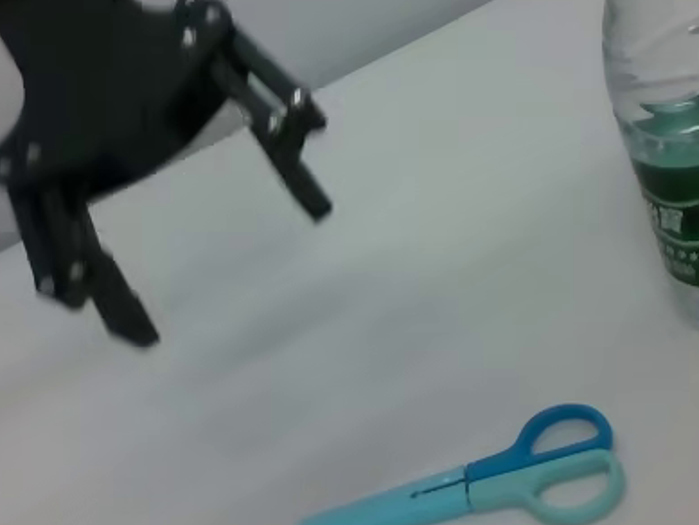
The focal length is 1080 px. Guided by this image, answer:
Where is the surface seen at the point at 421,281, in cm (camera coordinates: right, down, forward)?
(3.5, 0.9, 53.3)

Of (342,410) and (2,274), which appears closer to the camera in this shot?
(342,410)

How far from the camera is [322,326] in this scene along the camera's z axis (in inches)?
21.00

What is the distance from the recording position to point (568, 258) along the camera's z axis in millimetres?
499

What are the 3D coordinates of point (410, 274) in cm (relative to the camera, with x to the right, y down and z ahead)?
(3.0, 0.6, 54.2)

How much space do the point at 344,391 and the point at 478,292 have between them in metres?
0.079

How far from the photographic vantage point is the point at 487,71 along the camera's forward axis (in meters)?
0.725

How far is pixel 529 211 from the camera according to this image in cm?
54.8

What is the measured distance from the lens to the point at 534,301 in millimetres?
481

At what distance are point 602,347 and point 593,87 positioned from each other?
9.90 inches

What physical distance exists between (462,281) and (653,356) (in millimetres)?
119

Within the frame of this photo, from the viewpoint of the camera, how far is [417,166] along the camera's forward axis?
0.643 metres

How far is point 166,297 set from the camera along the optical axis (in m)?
0.628

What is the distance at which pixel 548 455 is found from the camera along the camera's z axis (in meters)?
0.389

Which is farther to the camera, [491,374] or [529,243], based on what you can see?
[529,243]

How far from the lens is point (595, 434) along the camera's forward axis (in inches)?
15.62

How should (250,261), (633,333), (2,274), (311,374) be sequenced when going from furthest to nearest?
(2,274)
(250,261)
(311,374)
(633,333)

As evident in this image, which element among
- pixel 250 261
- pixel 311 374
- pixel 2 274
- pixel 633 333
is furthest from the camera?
pixel 2 274

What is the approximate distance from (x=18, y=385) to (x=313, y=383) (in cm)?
20.1

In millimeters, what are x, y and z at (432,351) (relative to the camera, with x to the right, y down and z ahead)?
(36, 39, 480)

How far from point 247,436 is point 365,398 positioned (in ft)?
0.185

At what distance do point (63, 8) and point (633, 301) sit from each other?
254 mm

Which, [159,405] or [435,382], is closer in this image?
[435,382]
